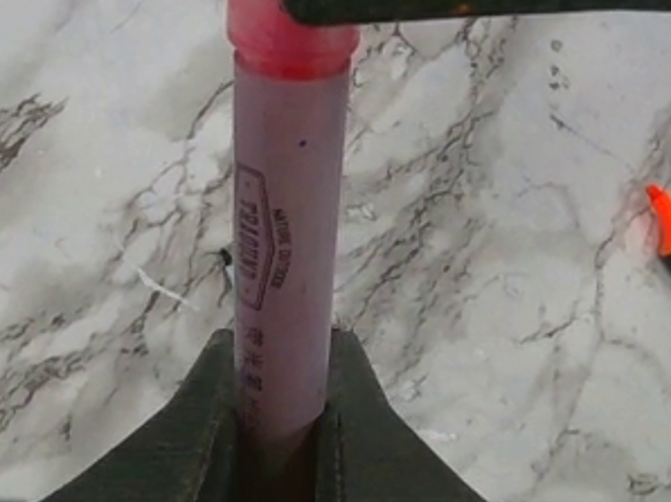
Judging by eye, pixel [278, 46] is 3.0 in from the camera.
Taking depth into account, pixel [651, 381] and pixel [541, 28] are 6.1 in apart.
From where the picture was taken, pixel [541, 28] is about 14.9 in away.
From the viewpoint of this photo, pixel [651, 381] is 14.0 in away.
The depth of pixel [446, 214] is 13.6 in.
The estimated depth of pixel [446, 147] from the camera is 13.9 in.
In this image, the depth of pixel [654, 343] is roughly 14.1 in.
